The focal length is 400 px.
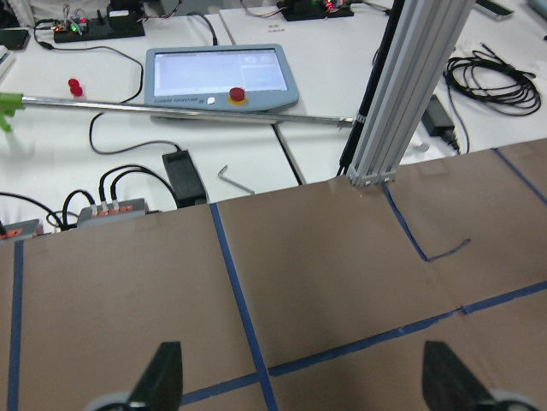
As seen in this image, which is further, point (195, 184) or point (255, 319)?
point (195, 184)

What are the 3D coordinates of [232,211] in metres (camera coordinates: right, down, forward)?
(-0.058, 0.005, 0.536)

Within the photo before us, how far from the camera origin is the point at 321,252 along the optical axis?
0.510m

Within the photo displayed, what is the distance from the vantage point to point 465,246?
536 mm

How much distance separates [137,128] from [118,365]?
1.475ft

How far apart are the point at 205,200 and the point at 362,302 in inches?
11.11

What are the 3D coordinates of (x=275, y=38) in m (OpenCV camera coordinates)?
(0.000, -0.410, 0.968)

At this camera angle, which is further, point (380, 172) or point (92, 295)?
point (380, 172)

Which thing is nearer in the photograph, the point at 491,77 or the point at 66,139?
the point at 66,139

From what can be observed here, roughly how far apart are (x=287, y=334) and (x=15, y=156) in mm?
543

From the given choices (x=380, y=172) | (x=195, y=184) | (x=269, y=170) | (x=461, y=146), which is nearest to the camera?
(x=380, y=172)

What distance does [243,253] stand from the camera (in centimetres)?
49.8

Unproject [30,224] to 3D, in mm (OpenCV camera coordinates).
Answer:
(-333, 24, 537)

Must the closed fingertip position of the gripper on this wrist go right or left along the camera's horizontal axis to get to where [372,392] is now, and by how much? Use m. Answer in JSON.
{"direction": "right", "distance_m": 0.088}

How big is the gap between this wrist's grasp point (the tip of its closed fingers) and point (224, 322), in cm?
30.0

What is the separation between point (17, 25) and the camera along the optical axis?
0.973 meters

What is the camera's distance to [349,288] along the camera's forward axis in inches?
18.97

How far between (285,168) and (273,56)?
30.3 cm

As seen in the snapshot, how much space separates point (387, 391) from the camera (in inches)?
16.27

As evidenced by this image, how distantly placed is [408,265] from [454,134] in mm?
382

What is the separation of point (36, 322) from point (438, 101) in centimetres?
78.9

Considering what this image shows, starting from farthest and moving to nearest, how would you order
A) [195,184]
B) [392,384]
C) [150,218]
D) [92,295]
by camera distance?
1. [195,184]
2. [150,218]
3. [92,295]
4. [392,384]

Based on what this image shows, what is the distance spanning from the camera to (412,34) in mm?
389

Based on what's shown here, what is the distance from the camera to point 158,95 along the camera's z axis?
0.744 metres

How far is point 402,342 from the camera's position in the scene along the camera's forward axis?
44.7cm

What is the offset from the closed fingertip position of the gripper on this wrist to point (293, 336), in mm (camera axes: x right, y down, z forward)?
(7, 85, 280)

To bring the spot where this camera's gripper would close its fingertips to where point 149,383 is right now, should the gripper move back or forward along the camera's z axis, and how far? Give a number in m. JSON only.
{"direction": "back", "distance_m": 0.046}
